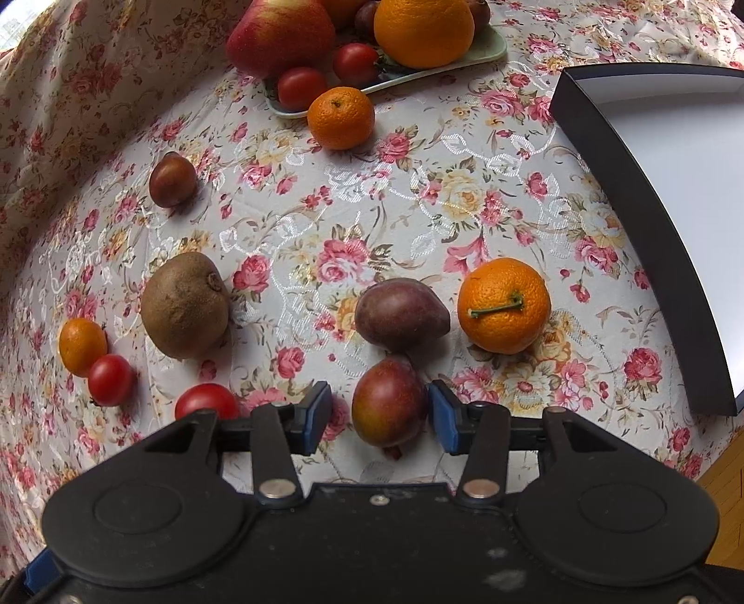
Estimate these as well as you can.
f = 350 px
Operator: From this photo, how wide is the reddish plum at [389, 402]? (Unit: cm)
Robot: 3.2 centimeters
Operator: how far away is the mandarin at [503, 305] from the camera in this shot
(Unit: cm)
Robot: 13.5 centimeters
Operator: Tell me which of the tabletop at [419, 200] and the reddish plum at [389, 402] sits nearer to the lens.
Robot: The reddish plum
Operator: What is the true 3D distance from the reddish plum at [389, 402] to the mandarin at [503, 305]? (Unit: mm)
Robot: 60 millimeters
